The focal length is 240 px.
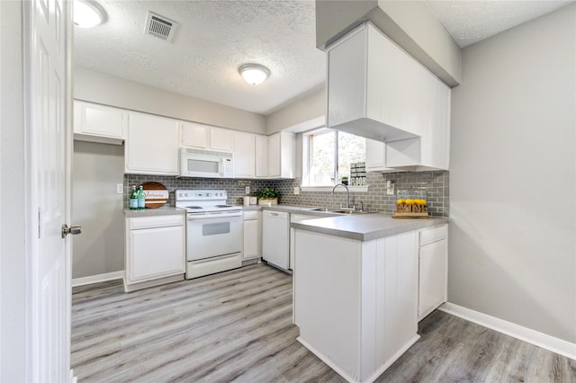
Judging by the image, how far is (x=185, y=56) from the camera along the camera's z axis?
235cm

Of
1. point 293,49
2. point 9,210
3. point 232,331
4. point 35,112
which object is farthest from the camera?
point 293,49

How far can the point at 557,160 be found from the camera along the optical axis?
1.71 metres

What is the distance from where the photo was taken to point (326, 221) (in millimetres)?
1788

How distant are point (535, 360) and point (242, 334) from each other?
2036 mm

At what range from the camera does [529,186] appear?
182 centimetres

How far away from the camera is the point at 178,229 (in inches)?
115

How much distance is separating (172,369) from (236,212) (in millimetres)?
2047

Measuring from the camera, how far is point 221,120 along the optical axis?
361cm

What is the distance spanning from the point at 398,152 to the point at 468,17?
1.10 m

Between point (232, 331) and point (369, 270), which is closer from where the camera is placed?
point (369, 270)

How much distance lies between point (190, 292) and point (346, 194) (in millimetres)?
2209

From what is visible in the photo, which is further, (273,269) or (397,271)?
(273,269)

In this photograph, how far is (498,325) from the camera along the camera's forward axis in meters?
1.95

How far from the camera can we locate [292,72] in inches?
105

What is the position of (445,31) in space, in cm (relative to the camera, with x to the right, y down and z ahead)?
(130, -132, 195)

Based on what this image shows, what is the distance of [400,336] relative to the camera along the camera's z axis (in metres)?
1.62

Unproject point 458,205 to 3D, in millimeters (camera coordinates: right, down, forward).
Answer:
(1579, 129, 2191)

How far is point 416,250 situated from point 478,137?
47.4 inches

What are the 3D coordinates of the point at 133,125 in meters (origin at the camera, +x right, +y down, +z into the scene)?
(-1.87, -0.80, 2.87)

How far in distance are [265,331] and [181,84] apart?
2.92 metres

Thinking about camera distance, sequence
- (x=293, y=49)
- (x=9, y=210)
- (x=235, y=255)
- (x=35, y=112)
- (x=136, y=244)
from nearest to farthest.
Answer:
1. (x=9, y=210)
2. (x=35, y=112)
3. (x=293, y=49)
4. (x=136, y=244)
5. (x=235, y=255)

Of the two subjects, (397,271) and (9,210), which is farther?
(397,271)
